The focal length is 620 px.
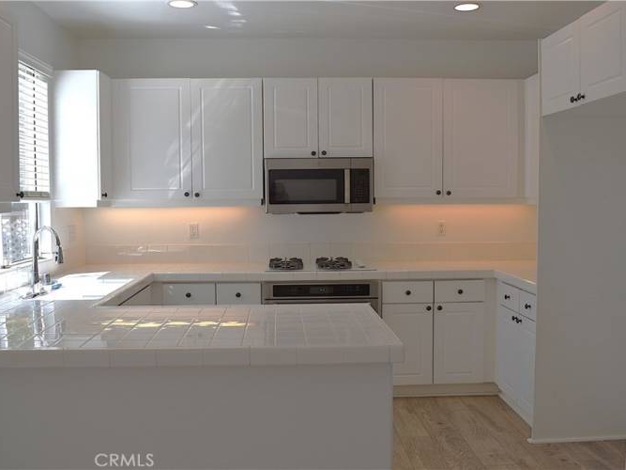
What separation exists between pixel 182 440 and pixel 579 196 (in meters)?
2.52

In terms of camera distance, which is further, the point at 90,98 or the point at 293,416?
the point at 90,98

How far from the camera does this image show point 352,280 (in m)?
4.08

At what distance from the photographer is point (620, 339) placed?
350 cm

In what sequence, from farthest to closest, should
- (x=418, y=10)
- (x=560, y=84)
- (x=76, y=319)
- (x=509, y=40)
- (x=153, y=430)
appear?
(x=509, y=40) → (x=418, y=10) → (x=560, y=84) → (x=76, y=319) → (x=153, y=430)

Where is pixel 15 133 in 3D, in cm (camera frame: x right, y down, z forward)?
(-118, -40, 246)

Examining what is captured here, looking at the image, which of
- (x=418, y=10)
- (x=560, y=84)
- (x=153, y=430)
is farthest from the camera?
(x=418, y=10)

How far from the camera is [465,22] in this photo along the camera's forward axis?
4184mm

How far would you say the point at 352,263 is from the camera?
14.4ft

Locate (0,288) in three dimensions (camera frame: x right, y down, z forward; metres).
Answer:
(-1.67, 0.28, 3.31)

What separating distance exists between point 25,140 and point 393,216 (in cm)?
256

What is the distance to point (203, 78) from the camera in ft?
14.5

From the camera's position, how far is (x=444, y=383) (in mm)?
4226

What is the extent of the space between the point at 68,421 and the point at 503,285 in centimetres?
286

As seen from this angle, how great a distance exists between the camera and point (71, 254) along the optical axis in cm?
434

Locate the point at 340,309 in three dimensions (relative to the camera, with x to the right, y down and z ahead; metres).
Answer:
(0.11, 0.31, 2.59)

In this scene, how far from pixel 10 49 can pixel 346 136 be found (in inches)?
91.9

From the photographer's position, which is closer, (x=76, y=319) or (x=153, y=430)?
(x=153, y=430)

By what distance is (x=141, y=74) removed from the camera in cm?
457

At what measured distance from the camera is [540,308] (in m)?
3.43

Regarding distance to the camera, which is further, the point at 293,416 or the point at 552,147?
the point at 552,147

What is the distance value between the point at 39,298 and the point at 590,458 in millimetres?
2950

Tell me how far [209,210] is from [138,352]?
9.06ft
